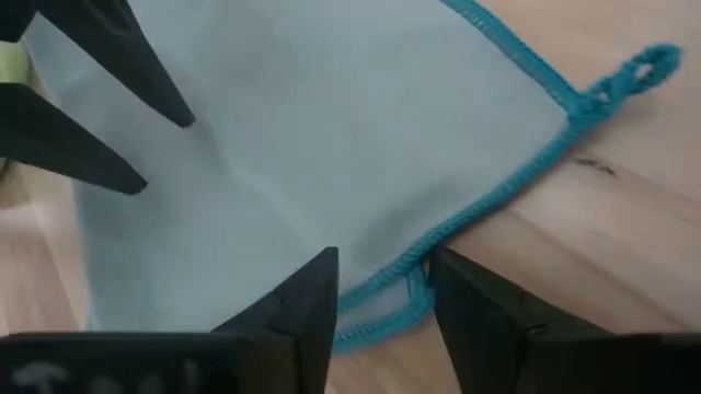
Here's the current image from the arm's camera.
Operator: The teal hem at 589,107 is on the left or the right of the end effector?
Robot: For the teal hem at 589,107, it's right.
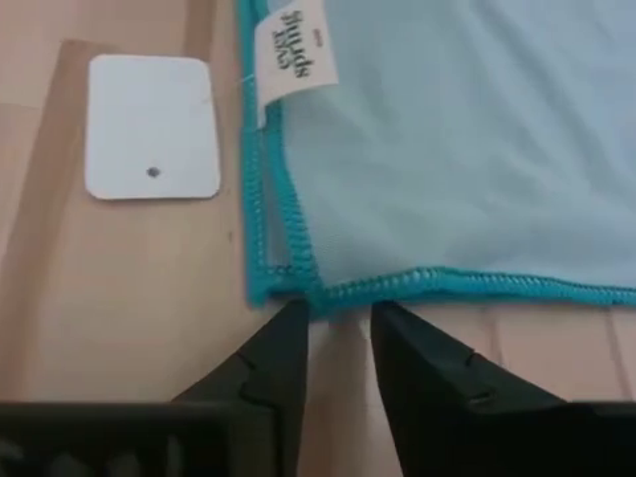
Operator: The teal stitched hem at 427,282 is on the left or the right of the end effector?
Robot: For the teal stitched hem at 427,282, it's right.
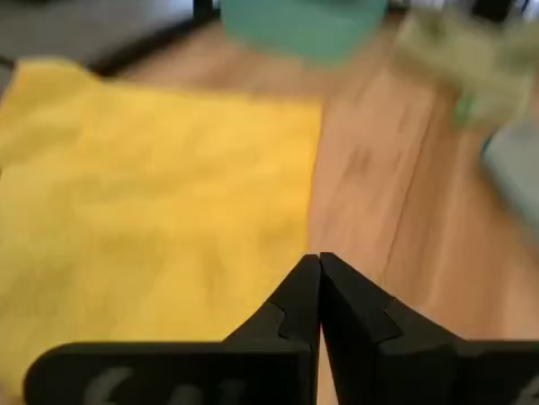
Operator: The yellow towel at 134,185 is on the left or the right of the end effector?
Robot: For the yellow towel at 134,185, it's left.
